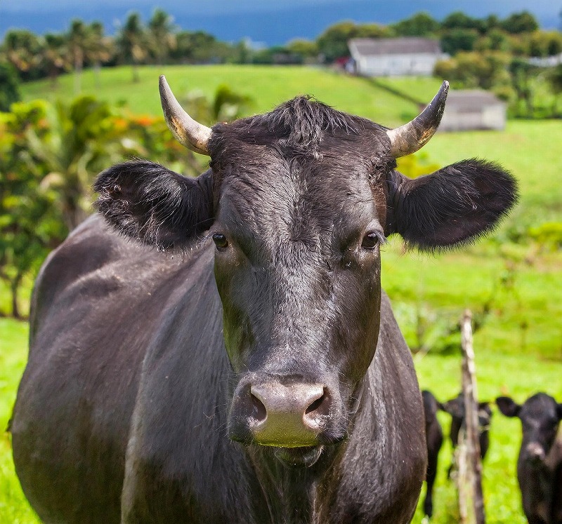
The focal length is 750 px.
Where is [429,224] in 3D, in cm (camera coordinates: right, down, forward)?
(73, -18, 369)

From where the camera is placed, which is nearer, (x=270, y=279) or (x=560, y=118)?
(x=270, y=279)

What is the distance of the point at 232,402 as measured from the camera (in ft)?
9.12

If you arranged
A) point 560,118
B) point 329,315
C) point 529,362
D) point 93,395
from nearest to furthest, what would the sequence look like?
point 329,315 → point 93,395 → point 529,362 → point 560,118

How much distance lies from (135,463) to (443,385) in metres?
12.5

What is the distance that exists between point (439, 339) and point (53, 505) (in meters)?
17.2

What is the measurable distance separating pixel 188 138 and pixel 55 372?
238 cm

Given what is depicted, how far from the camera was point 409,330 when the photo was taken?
78.0ft

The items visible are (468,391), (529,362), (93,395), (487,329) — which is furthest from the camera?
(487,329)

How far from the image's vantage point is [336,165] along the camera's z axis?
10.7 feet

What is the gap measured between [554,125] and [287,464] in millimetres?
74116

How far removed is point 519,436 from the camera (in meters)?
11.6

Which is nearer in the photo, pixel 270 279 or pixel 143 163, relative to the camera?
pixel 270 279

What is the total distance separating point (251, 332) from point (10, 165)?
2884cm

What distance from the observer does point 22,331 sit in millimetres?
21203

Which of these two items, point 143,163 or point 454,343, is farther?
point 454,343

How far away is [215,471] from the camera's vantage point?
3.54m

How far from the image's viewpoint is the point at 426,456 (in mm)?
4297

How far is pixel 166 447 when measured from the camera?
3.68m

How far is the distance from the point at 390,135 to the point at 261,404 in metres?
1.54

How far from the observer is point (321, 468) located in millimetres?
3396

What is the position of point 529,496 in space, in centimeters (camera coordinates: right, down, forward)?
(215, 203, 647)

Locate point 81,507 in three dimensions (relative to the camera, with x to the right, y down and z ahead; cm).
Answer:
(-124, 153, 464)
